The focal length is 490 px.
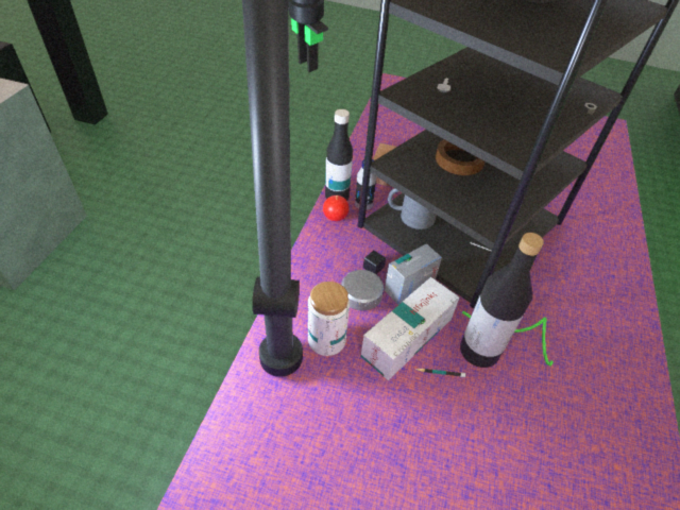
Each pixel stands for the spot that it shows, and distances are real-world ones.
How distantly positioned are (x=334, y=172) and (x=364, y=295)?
0.321 metres

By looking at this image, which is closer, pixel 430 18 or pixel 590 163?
pixel 430 18

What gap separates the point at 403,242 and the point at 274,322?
16.64 inches

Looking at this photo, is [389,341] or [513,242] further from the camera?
[513,242]

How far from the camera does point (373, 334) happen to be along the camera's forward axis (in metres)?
0.864

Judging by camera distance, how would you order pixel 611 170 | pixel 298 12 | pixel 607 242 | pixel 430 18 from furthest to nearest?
pixel 611 170
pixel 607 242
pixel 298 12
pixel 430 18

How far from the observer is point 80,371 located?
153.3 centimetres

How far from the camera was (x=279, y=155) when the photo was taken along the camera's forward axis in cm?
58.7

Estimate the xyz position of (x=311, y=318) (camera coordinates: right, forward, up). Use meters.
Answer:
(-0.048, 0.847, -0.108)

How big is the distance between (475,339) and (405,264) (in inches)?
7.70

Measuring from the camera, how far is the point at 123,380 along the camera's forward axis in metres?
1.519

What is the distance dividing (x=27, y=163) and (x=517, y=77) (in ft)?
5.060

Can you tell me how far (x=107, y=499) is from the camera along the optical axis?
4.237ft

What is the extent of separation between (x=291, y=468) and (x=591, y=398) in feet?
1.777

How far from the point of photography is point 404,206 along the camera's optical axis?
3.683ft

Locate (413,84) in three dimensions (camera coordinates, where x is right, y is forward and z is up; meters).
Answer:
(0.139, 0.933, 0.322)

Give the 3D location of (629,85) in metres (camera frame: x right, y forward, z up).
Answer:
(0.541, 0.923, 0.317)

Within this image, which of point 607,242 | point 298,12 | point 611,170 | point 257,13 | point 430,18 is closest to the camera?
point 257,13

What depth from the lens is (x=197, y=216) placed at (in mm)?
2024

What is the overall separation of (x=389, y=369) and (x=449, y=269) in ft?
0.971

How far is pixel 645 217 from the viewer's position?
2156mm

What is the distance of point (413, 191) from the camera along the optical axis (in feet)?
3.185
